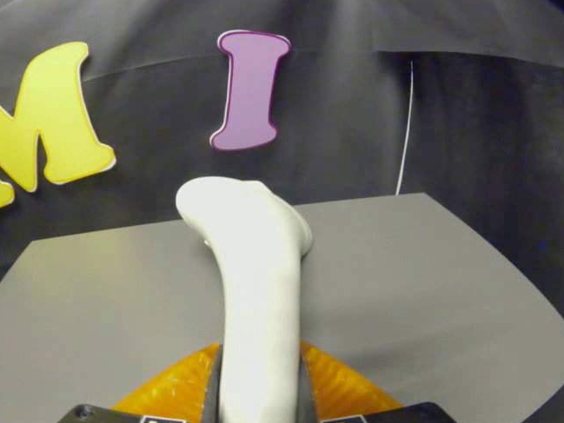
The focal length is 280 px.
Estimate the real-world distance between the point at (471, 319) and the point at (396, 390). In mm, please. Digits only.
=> 91
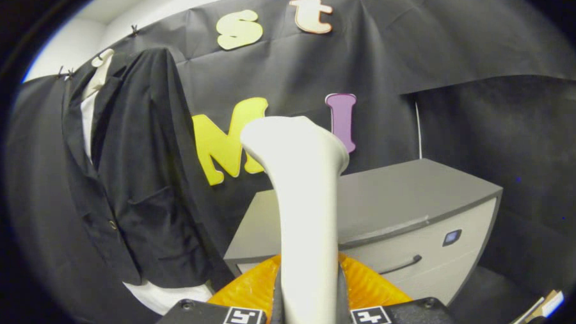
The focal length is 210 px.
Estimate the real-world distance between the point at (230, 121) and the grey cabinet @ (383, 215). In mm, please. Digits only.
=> 642
